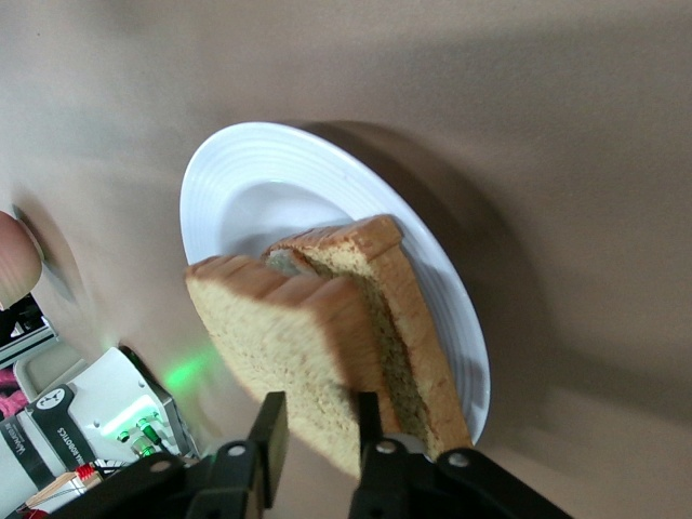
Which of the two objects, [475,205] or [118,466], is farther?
[118,466]

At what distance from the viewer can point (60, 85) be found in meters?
0.40

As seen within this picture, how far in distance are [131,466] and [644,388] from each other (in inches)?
7.34

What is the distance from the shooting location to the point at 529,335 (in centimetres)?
19.1

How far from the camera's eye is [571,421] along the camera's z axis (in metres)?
0.20

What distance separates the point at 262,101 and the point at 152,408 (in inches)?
22.49

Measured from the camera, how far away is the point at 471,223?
183 millimetres

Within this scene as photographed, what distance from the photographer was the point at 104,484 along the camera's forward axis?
10.2 cm

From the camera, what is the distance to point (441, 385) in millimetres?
176

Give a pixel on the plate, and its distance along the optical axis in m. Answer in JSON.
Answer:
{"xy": [238, 174], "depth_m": 0.222}

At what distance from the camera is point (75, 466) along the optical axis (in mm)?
599

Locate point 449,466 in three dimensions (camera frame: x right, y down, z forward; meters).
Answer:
(0.026, 0.052, 0.106)

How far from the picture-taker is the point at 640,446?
0.591 ft

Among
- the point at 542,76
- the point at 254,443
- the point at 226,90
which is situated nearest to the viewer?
the point at 254,443

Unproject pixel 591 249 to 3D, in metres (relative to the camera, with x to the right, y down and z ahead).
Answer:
(0.092, -0.004, 0.156)

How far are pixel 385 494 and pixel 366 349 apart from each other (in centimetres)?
8.7

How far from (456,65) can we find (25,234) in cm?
88.0

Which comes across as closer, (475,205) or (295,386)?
(475,205)
